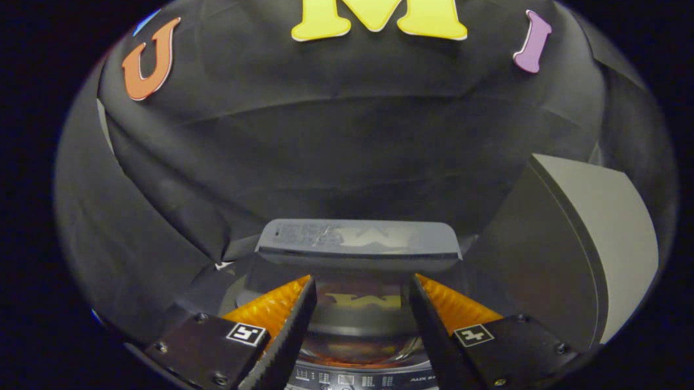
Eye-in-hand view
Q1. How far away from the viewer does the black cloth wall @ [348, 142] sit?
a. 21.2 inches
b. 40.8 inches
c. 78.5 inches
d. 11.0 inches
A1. a. 21.2 inches

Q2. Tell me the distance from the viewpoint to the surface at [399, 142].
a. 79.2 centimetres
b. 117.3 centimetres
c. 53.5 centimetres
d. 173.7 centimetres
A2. c. 53.5 centimetres

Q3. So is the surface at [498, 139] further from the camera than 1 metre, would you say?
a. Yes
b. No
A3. b. No

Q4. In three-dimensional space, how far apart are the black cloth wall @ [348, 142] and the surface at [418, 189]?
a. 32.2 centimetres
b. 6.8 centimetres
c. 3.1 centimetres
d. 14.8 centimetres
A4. a. 32.2 centimetres

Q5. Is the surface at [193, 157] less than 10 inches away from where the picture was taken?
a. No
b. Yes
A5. a. No

